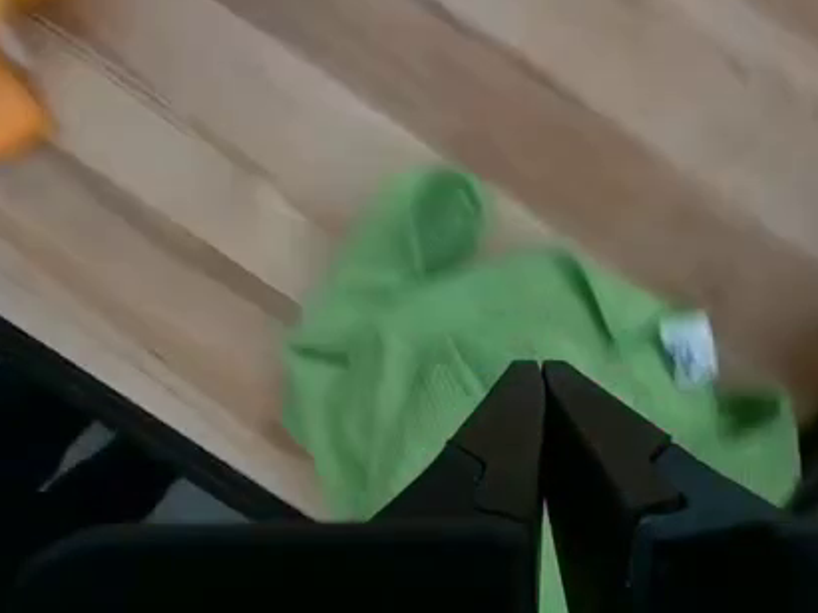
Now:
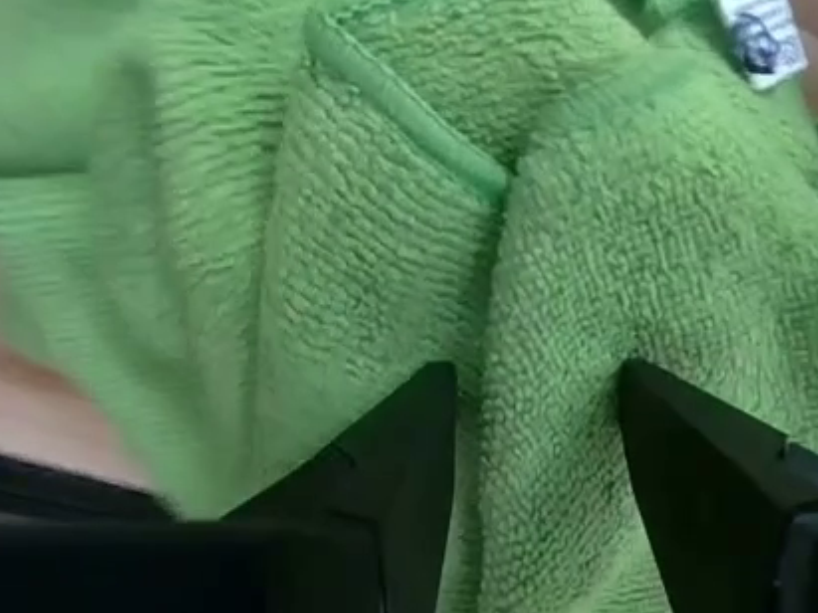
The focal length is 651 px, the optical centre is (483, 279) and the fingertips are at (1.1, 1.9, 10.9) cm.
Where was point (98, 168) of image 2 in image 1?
[351, 367]
